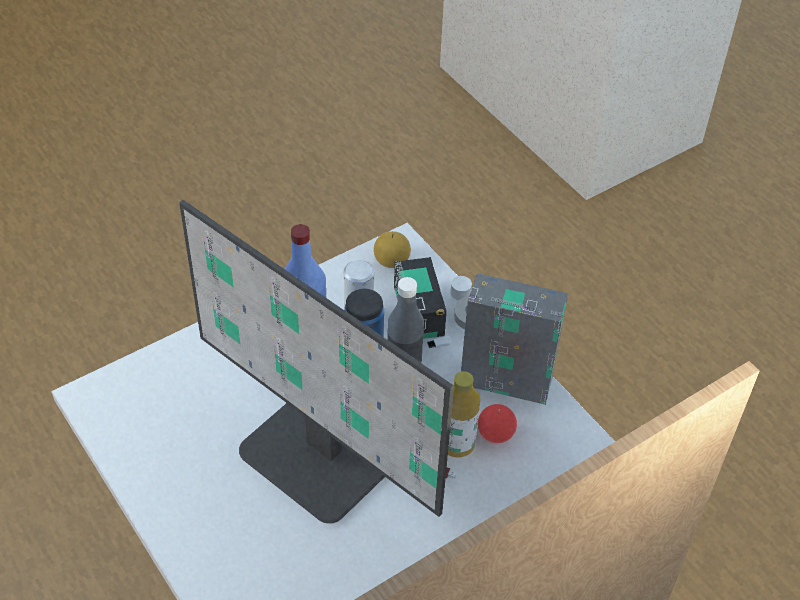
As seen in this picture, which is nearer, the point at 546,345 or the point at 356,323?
the point at 356,323

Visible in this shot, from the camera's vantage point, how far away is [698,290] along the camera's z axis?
350.6 centimetres

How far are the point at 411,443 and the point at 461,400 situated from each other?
0.637ft

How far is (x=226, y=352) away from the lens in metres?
2.02

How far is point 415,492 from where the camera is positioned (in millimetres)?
1849

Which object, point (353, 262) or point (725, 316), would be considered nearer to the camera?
point (353, 262)

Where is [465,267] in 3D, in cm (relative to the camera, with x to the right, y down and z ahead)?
(18.8, -9.3, 354.3)

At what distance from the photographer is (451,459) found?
2034 mm

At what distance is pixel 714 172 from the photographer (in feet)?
12.56

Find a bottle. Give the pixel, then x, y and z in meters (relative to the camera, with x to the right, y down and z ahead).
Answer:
[407, 320], at (0.012, 0.033, 2.013)

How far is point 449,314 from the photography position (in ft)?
7.35

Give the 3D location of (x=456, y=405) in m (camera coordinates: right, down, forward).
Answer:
(0.089, 0.166, 1.941)

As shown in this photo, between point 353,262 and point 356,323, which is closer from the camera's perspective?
point 356,323

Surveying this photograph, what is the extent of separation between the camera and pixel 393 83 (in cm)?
407.7

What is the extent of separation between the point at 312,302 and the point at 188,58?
2619 millimetres

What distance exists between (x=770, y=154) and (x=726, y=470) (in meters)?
1.23

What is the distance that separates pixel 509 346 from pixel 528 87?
1.87 m

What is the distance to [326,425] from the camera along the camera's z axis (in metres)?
1.92
